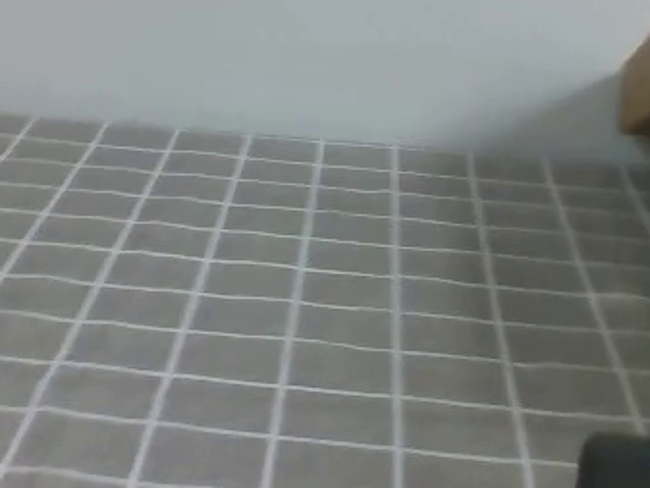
### Of the two, the spot at x=116, y=155 and the spot at x=176, y=332, which one is farther back?
The spot at x=116, y=155

### Of the two, the spot at x=575, y=224 and the spot at x=465, y=135, which one is farther back?
The spot at x=465, y=135

### Of the two, the spot at x=213, y=336 and the spot at x=263, y=473, which one is farther back?
The spot at x=213, y=336

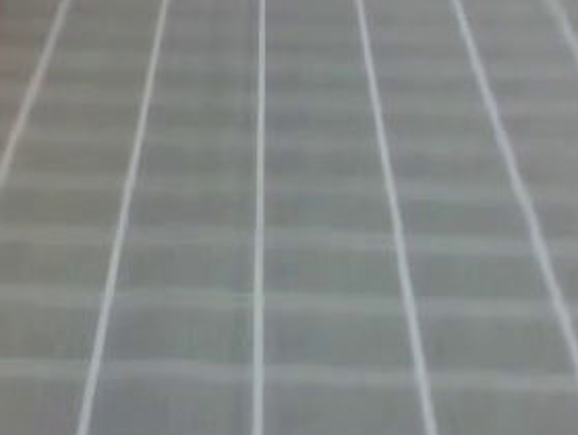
### Of the two, the spot at x=67, y=394 and the spot at x=305, y=27, which one is farther back?
The spot at x=305, y=27

### Of the two, the spot at x=516, y=19 and the spot at x=247, y=183, which one is farther back?
The spot at x=516, y=19

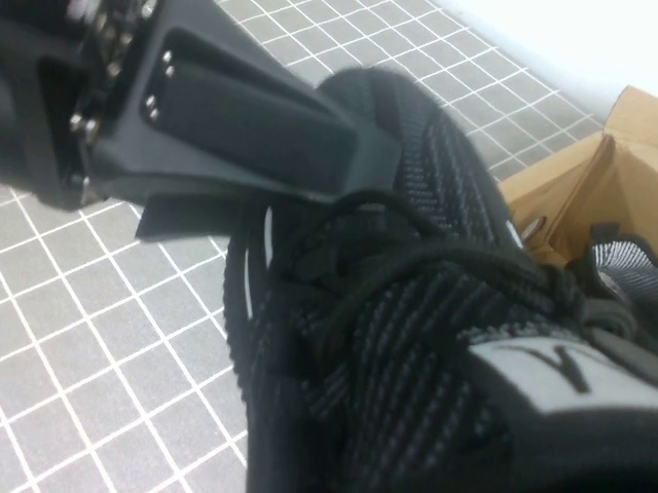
### Of the two, the spot at x=643, y=228 and the spot at x=509, y=26, which one is farther back?
The spot at x=509, y=26

### Of the two, the spot at x=213, y=375 and the spot at x=197, y=98, which one is farther back?
The spot at x=213, y=375

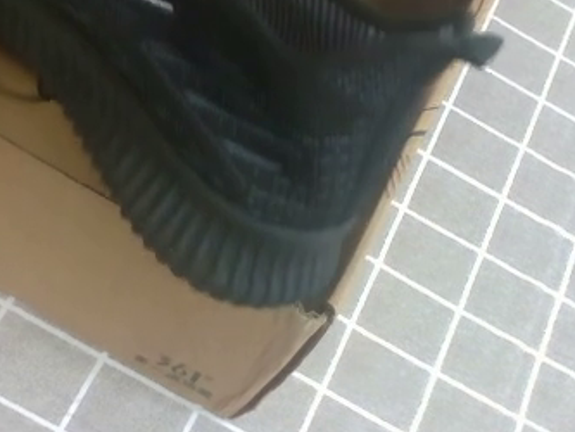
### Of the two, the spot at x=233, y=362 and the spot at x=511, y=341, which one is farther back?
The spot at x=511, y=341

### Of the two, the spot at x=309, y=133 and the spot at x=537, y=425, which one is farther back?
The spot at x=537, y=425

